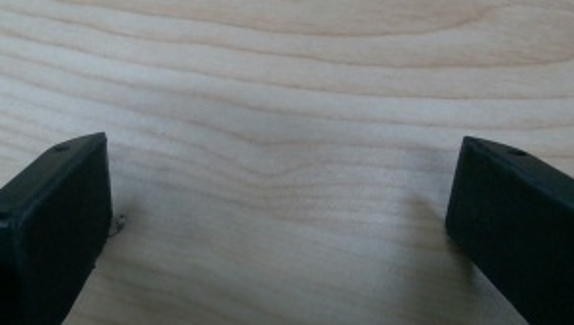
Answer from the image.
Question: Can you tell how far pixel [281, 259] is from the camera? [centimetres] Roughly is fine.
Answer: 10cm

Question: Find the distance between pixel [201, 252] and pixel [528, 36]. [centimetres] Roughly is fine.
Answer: 12cm

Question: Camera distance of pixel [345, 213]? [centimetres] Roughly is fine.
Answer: 11cm

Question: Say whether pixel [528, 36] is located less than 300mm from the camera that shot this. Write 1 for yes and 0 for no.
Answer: 1

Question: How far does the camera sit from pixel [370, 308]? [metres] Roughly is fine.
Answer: 0.10m

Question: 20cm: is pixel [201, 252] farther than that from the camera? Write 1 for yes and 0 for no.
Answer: 0

